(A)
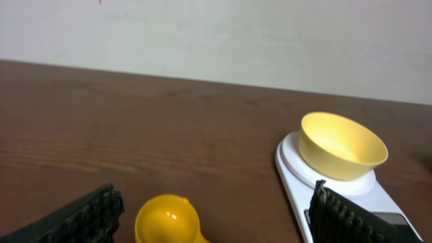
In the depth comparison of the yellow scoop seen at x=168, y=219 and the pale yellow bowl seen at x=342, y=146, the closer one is the yellow scoop.
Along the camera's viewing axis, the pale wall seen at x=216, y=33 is 54.7 centimetres out.
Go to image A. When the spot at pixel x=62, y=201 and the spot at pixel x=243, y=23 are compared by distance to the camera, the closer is the spot at pixel x=62, y=201.
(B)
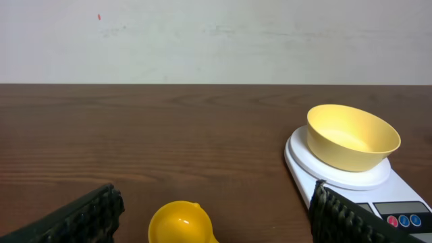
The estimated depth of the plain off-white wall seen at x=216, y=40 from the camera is 55.6 centimetres.
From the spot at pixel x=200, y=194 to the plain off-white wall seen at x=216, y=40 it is 40.1 centimetres.
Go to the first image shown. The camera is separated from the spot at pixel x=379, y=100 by 69.1 centimetres.
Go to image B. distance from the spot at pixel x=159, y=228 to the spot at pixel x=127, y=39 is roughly 46.8 centimetres
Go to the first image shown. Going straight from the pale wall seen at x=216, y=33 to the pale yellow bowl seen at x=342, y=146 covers 38.4 centimetres.
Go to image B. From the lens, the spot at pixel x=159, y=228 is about 22.8 centimetres away.
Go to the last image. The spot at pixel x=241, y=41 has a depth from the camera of 56.2 centimetres.
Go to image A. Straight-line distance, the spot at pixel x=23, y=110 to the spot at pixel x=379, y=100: 91.0 centimetres.
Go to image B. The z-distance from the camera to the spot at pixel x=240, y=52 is 57.6 centimetres.
